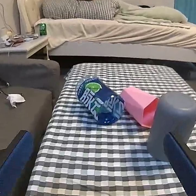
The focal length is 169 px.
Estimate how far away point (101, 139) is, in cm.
30.1
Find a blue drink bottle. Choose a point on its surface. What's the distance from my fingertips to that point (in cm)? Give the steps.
Where the fingertips would meet: at (97, 129), depth ~ 13.1 cm
Blue drink bottle: at (100, 100), depth ~ 31.3 cm
Forward = object depth - fingertip depth = 31.3 - 13.1 = 18.2 cm
Right of the fingertips ~ 0.5 cm
Down from the fingertips ~ -0.7 cm
Total distance = sqrt(forward**2 + right**2 + down**2) = sqrt(18.2**2 + 0.5**2 + (-0.7)**2) = 18.2 cm
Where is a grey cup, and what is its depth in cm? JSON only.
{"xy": [174, 120], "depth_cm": 21.5}
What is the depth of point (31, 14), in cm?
153.5
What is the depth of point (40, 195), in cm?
18.9
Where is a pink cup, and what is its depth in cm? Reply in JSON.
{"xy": [139, 105], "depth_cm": 31.4}
